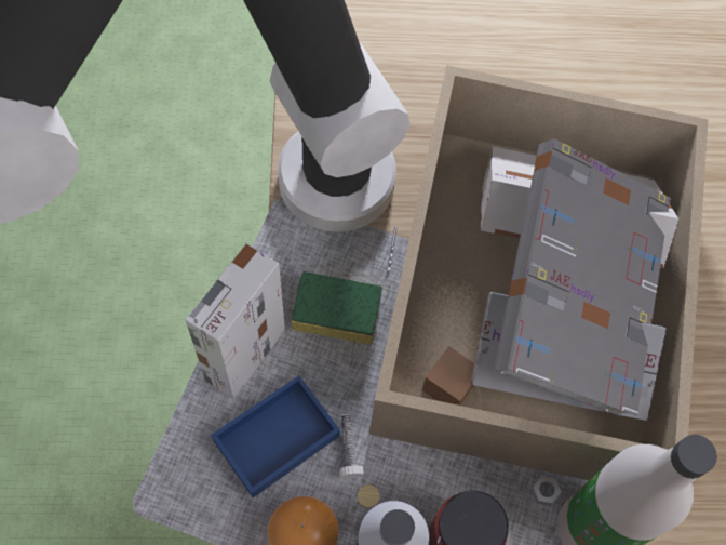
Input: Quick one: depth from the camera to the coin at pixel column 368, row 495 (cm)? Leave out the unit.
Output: 98.6
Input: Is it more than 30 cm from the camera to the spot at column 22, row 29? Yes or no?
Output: Yes.
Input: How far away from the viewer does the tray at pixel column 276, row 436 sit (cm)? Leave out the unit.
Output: 100.7
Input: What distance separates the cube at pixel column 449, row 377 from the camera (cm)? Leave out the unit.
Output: 99.6
